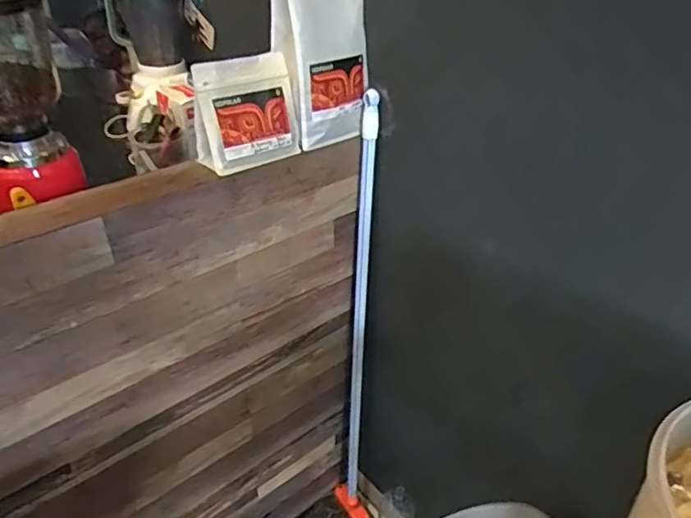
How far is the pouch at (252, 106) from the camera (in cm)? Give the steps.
Edge pixels: (234, 58), (251, 168)
Real size: about 17.4 cm
Size in pixels = sqrt((251 - 234)^2 + (168 - 58)^2) = 111 px
Focal length: about 560 px
Distance = focal length * real size / size in pixels = 560 * 17.4 / 111 = 87.8 cm
